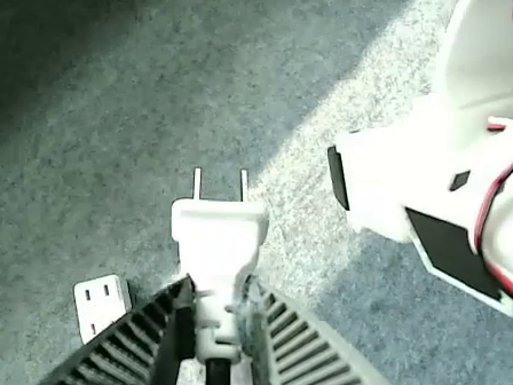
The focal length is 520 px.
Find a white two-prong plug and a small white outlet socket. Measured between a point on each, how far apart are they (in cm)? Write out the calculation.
White two-prong plug: at (219, 233), depth ≈ 13.4 cm
Small white outlet socket: at (101, 304), depth ≈ 31.9 cm
Difference across the image ≈ 9.0 cm
Depth difference = 31.9 − 13.4 = 18.5 cm
Straight-line distance = √(difference across the image² + depth difference²) = √(9.0² + 18.5²) = 20.6 cm
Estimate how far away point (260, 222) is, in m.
0.136
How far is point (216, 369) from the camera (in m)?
0.121
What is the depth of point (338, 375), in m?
0.095
